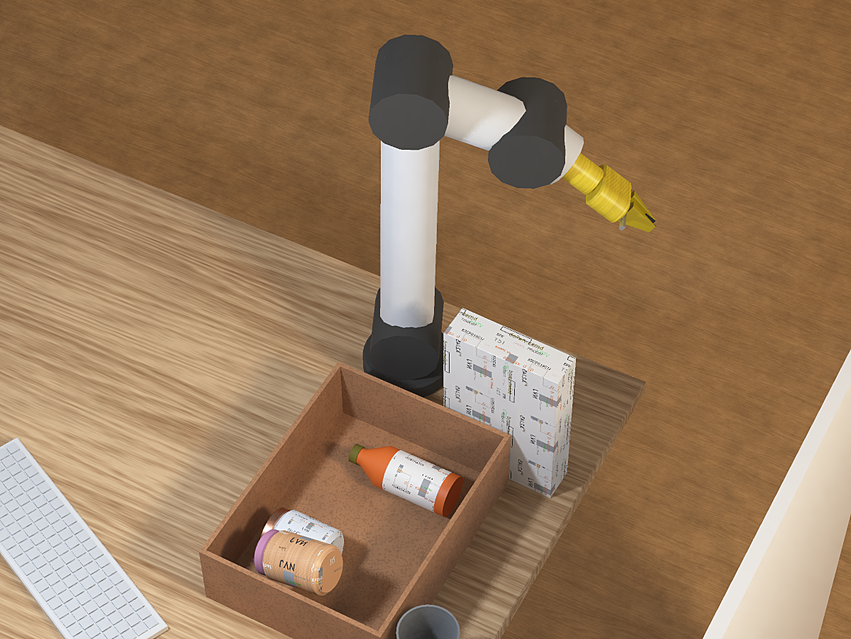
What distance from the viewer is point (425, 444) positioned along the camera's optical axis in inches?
128.78

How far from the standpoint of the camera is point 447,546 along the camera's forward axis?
3063 mm

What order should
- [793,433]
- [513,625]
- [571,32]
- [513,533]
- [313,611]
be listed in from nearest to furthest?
[313,611] → [513,533] → [513,625] → [793,433] → [571,32]

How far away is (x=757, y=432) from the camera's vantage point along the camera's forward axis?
4483 millimetres

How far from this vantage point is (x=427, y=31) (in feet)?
17.391

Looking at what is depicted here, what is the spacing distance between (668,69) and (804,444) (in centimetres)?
267.4

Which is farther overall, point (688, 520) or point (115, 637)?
point (688, 520)

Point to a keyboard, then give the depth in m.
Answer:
(65, 558), 3.134 m

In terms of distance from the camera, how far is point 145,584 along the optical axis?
3.124 m

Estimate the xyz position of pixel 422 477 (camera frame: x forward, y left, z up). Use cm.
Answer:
(316.3, 0.5, -23.8)

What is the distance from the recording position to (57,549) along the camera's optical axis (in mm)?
3144

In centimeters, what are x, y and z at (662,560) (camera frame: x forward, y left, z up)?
(427.5, -48.3, -49.2)

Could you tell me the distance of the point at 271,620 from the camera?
10.026 feet

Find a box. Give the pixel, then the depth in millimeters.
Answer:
(513,394), 3079 millimeters

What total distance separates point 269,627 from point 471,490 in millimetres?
358

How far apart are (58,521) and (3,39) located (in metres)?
2.400

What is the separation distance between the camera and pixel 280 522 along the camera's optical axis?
3.083 metres

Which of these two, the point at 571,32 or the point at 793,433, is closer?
the point at 793,433

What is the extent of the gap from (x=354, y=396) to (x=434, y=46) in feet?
2.063
